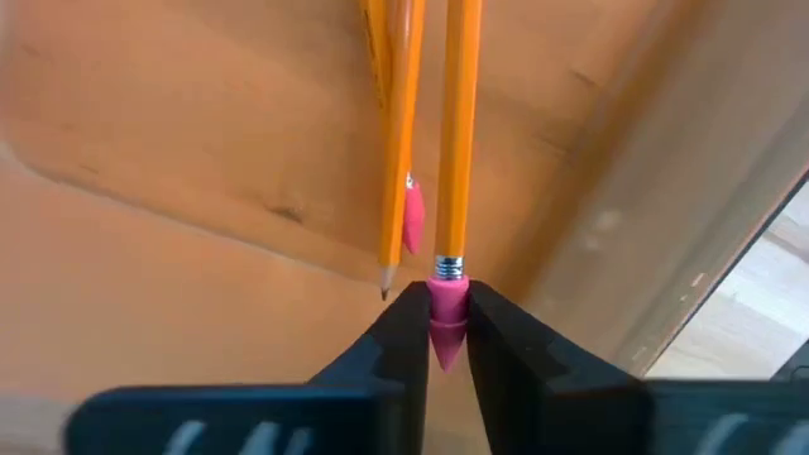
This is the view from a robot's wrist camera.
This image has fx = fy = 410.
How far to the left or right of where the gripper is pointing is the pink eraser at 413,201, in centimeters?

Looks like 1.0 centimeters to the left.

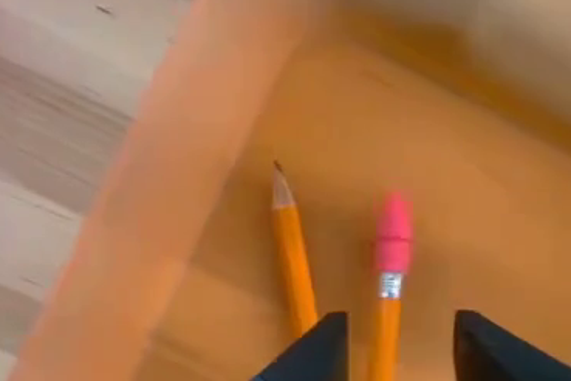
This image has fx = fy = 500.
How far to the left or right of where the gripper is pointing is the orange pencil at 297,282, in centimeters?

Looks like 3.0 centimeters to the left.

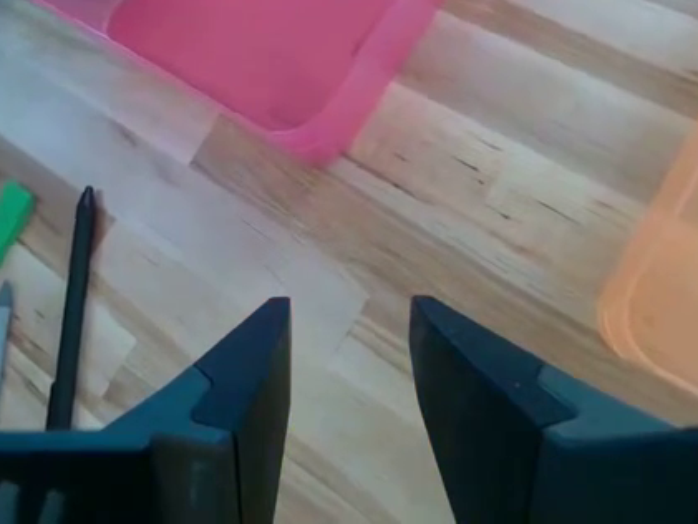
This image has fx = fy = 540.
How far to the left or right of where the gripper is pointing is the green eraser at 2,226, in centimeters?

Looks like 18.2 centimeters to the left.

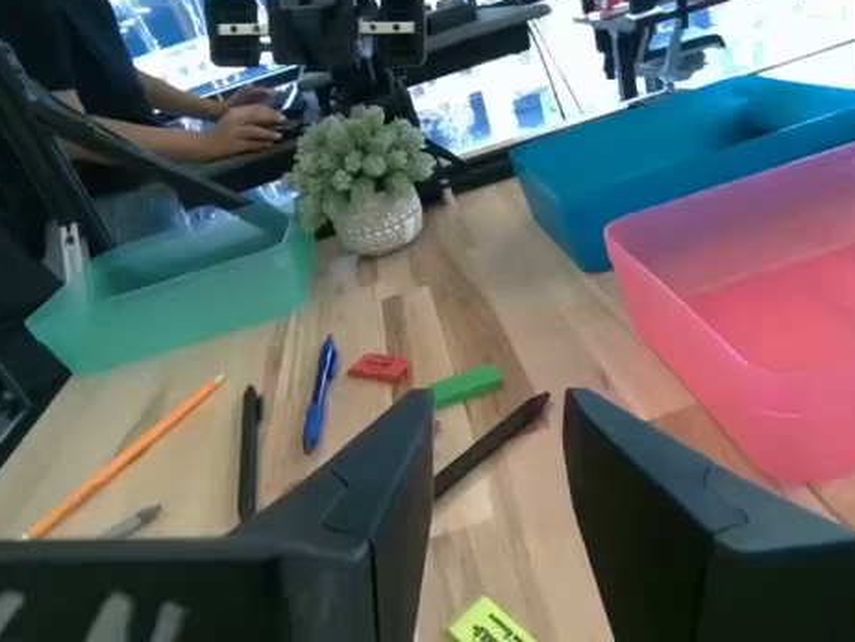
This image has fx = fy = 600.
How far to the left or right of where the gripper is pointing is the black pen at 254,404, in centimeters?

Looks like 15.1 centimeters to the left.

